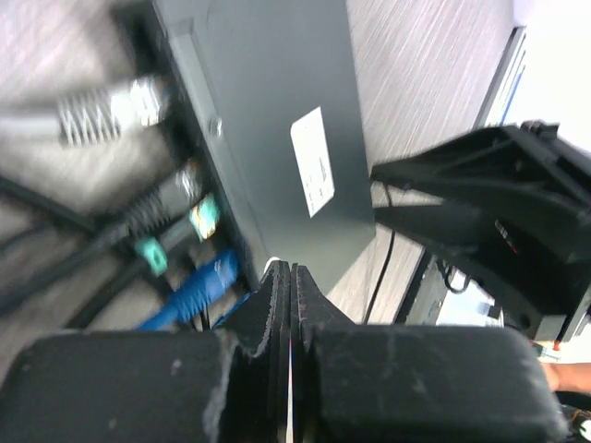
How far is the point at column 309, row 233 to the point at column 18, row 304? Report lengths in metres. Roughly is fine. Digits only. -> 0.12
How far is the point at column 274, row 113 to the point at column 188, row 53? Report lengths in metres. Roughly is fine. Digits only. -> 0.04
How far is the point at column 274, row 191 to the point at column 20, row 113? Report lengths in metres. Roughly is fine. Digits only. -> 0.09
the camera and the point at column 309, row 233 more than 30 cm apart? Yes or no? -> No
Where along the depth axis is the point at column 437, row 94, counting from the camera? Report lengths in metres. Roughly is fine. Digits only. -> 0.34
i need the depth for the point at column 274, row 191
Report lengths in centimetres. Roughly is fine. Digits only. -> 15
